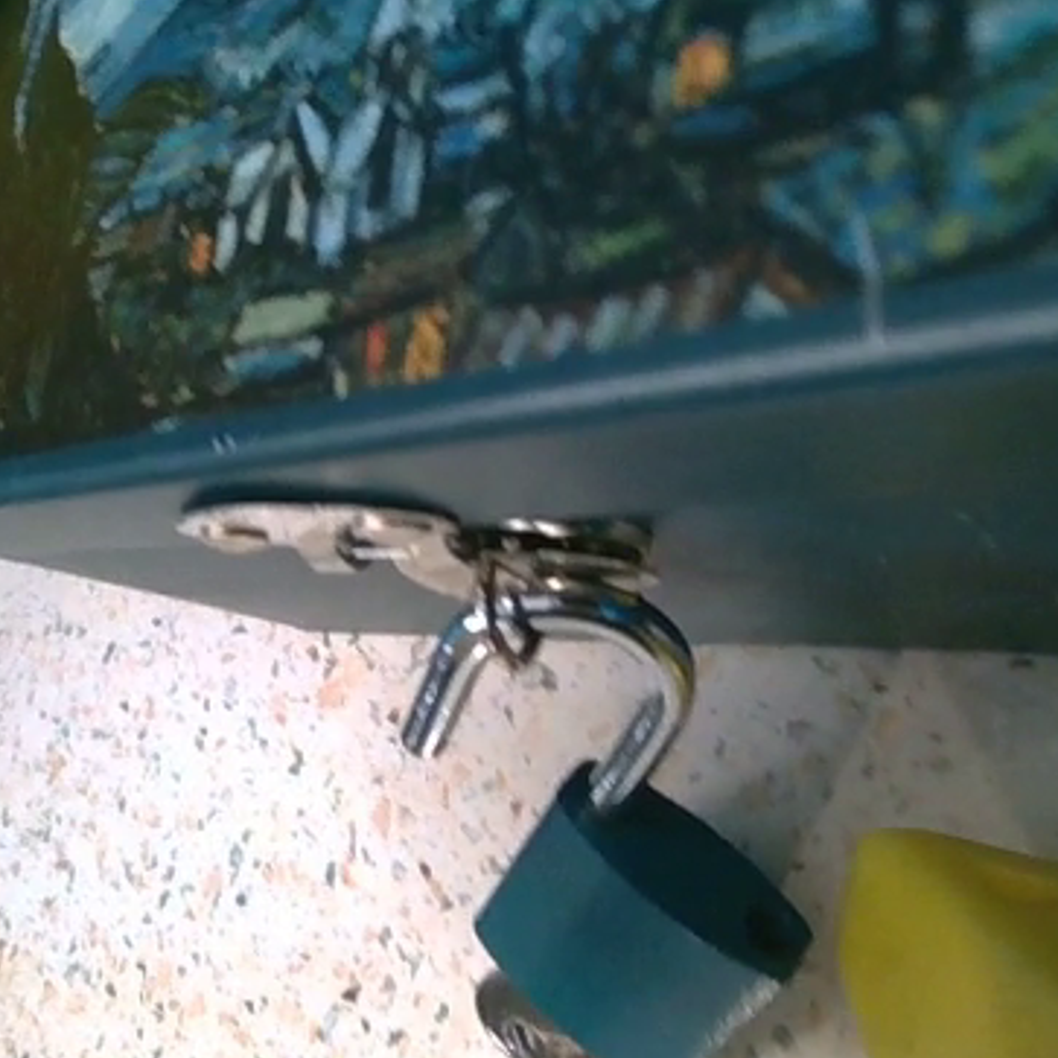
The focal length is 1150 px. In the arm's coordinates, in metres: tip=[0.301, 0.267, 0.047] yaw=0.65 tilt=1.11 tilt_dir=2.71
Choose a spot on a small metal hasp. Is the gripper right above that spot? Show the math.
Small metal hasp: pixel (322, 537)
Spot straight below the gripper: (516, 900)
Offset right in the picture ≈ 0.014 m, after correcting for the viewing angle (in raw pixels, the point is left of the landing spot)
Offset up in the picture ≈ 0.021 m
Picture right, in the arm's axes = (cos(yaw), sin(yaw)) = (cos(0.65), sin(0.65)) = (0.796, 0.605)
Picture up, in the arm's axes = (-sin(yaw), cos(yaw)) = (-0.605, 0.796)
Move = offset right · picture right + offset up · picture up = 0.014 · (0.796, 0.605) + 0.021 · (-0.605, 0.796) = (-0.002, 0.025) m
Target = tip + move = (0.301, 0.267) + (-0.002, 0.025) = (0.299, 0.292) m
Length of the move = √((-0.002)² + 0.025²) = 0.025 m
Lined up (within 0.02 m)? 0.025 ≥ 0.02, so no
